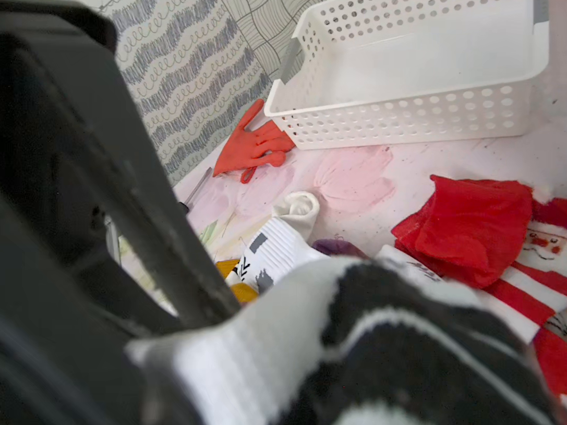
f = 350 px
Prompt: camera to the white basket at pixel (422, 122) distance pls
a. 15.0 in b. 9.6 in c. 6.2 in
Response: a

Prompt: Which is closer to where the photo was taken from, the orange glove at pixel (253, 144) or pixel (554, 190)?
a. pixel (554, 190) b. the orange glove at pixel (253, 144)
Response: a

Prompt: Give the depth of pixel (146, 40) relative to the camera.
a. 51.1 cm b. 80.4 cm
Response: a

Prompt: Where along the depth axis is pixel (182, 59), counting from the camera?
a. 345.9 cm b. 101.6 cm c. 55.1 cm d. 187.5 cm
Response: c

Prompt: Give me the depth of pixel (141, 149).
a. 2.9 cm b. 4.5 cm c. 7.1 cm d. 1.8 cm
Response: c

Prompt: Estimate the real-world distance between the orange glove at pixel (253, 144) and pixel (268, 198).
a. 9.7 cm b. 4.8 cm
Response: a

